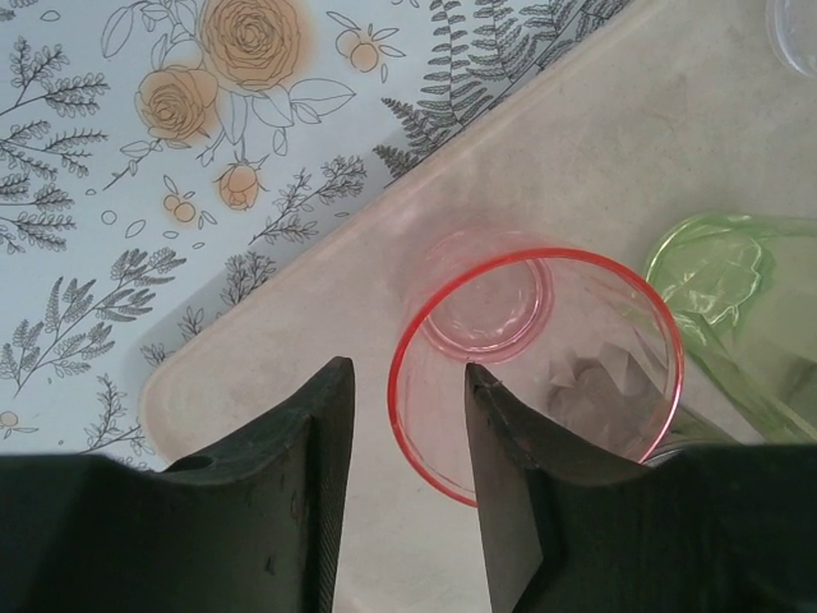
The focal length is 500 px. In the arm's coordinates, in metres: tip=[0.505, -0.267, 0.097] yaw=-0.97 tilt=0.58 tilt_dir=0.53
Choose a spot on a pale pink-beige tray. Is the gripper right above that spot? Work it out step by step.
Pale pink-beige tray: at (673, 118)
Going straight down, the gripper lands at: (401, 299)
Offset right in the image ~ 0.112 m
Offset up in the image ~ 0.076 m
Image right, in the arm's axes = (cos(yaw), sin(yaw)) = (cos(-0.97), sin(-0.97)) = (0.565, -0.825)
Image up, in the arm's axes = (-sin(yaw), cos(yaw)) = (0.825, 0.565)
Move = offset right * image right + offset up * image up = 0.112 * (0.565, -0.825) + 0.076 * (0.825, 0.565) = (0.126, -0.049) m
Target = tip + move = (0.505, -0.267) + (0.126, -0.049) = (0.631, -0.316) m
Length of the move = sqrt(0.126**2 + (-0.049)**2) = 0.135 m
Lined up (within 0.02 m)? 0.135 >= 0.02, so no
